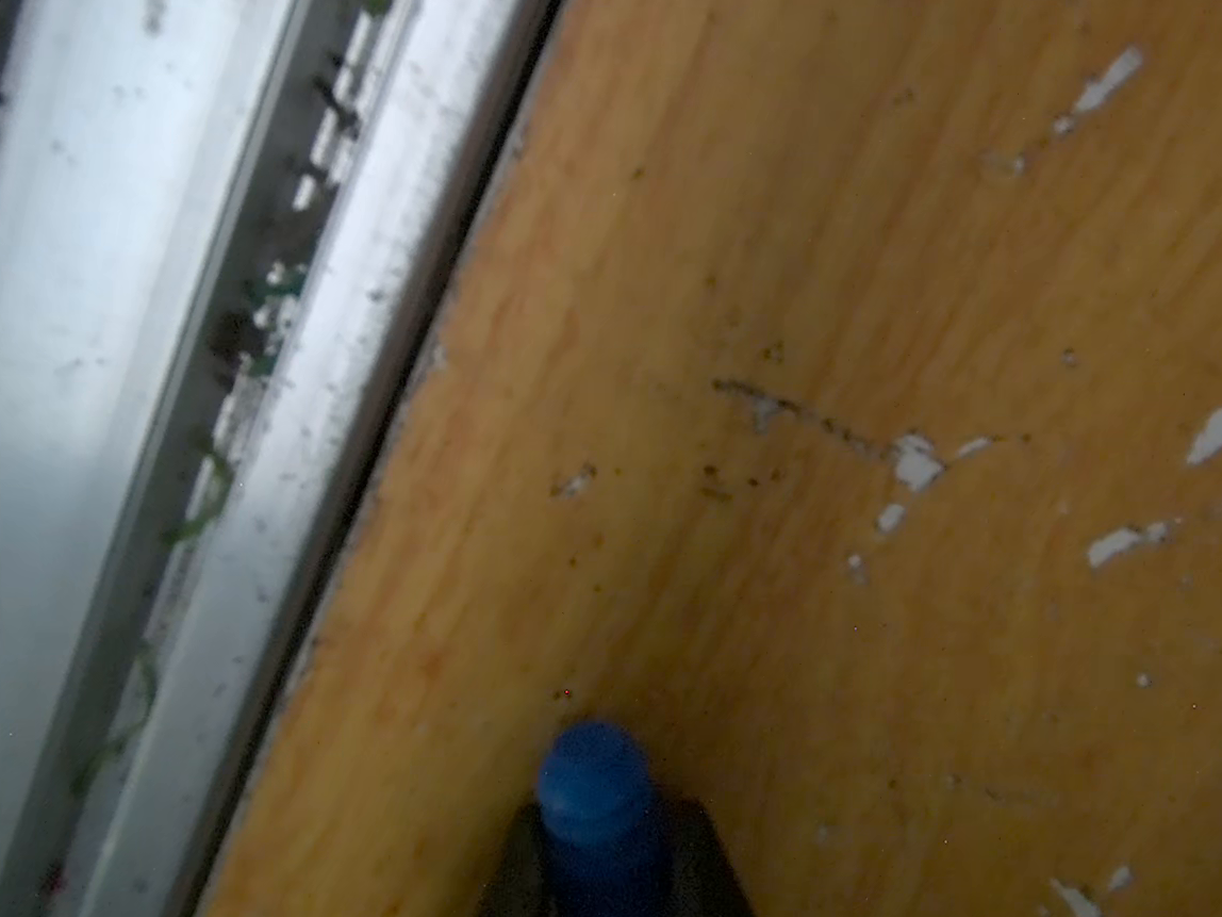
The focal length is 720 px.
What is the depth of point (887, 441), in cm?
9.0
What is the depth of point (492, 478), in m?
0.085
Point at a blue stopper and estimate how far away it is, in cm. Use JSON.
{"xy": [592, 775], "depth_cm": 8.7}
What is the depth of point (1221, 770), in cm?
10.9
